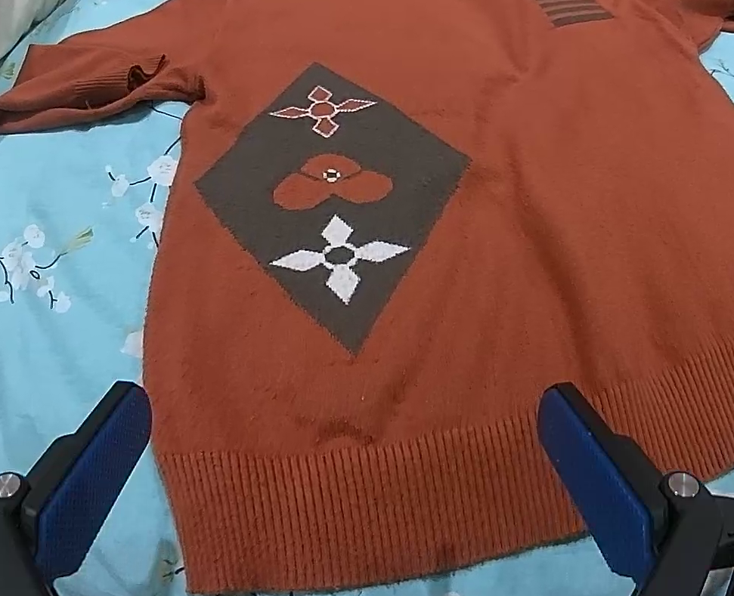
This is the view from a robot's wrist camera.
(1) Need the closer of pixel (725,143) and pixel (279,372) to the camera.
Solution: Pixel (279,372).
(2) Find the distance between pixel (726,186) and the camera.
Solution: 0.251 meters.
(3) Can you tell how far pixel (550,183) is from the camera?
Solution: 0.264 meters.
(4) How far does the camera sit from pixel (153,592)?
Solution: 0.155 meters.
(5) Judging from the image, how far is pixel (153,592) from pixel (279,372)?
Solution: 0.118 meters.
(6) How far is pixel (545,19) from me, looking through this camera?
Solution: 0.362 meters.
